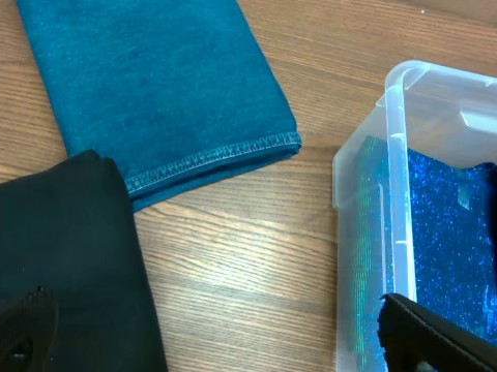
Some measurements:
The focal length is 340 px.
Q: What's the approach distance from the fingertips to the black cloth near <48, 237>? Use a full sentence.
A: The forward distance from the fingertips along the gripper's axis to the black cloth near <48, 237> is 14.6 centimetres.
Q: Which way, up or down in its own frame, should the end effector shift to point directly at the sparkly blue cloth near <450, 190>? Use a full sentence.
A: In the end effector's frame, pointing straight at the sparkly blue cloth near <450, 190> requires the gripper to move down.
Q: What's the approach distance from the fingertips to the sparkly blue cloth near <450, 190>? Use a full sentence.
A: The forward distance from the fingertips along the gripper's axis to the sparkly blue cloth near <450, 190> is 21.8 centimetres.
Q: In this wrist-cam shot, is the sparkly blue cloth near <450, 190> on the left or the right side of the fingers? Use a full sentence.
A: Aligning the TCP with the sparkly blue cloth near <450, 190> requires a shift to the right.
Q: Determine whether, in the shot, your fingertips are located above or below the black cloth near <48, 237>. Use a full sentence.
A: The fingertips appear below the black cloth near <48, 237> in the shot.
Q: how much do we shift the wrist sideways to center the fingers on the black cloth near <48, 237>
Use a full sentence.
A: To line the gripper up with the black cloth near <48, 237>, it needs to move 13.1 centimetres to the left.
